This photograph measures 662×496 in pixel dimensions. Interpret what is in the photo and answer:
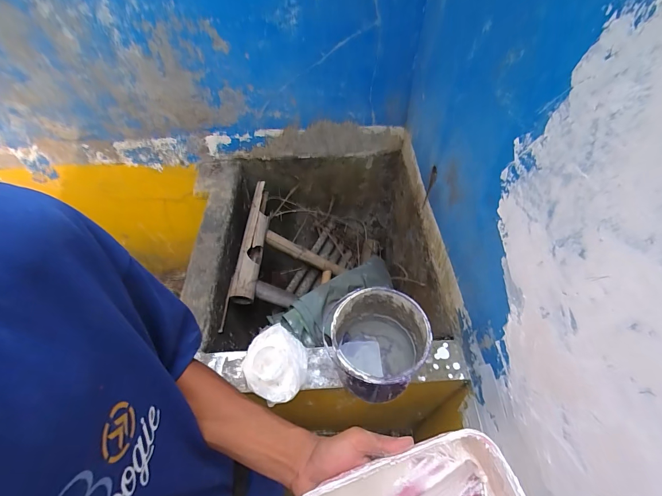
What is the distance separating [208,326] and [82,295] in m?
0.659

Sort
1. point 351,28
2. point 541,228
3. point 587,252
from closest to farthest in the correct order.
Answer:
point 587,252 < point 541,228 < point 351,28

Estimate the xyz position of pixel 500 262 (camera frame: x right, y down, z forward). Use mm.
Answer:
(296, 25, 565)

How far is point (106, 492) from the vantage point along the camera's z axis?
22.9cm

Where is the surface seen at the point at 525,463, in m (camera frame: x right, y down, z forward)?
(0.311, 0.344, 0.515)

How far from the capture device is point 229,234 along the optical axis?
43.30 inches

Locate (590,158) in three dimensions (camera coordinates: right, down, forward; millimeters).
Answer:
(292, -101, 363)

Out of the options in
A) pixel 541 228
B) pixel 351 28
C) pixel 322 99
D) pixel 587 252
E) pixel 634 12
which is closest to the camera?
pixel 634 12

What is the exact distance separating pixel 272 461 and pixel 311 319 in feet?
2.307

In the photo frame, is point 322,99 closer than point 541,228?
No

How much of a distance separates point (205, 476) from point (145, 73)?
106.6 centimetres

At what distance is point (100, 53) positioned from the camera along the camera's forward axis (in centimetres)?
91.4

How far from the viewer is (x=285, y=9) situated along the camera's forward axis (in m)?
0.842

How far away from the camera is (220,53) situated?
0.926m

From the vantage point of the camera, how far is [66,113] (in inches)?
41.41

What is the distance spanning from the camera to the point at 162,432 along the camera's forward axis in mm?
297

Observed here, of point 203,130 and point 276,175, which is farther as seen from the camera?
point 276,175

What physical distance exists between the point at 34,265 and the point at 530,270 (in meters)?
0.553

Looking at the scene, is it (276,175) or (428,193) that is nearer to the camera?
(428,193)

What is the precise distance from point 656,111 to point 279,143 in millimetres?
1027

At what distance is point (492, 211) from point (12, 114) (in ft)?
4.787

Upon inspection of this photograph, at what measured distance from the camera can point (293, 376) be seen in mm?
703

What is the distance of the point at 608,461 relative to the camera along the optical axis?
1.173 feet
